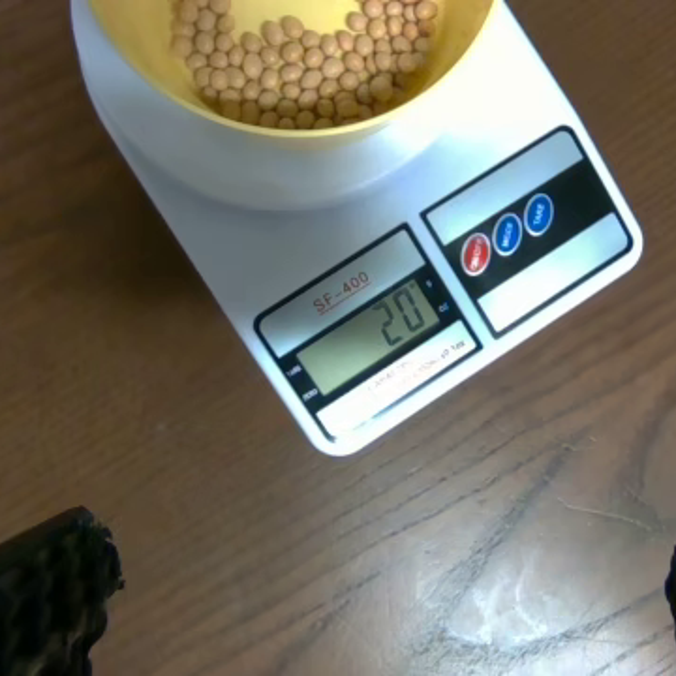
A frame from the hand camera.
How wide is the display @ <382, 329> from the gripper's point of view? A grasp on the display @ <382, 329> requires a jaw opening of about 0.7 in.
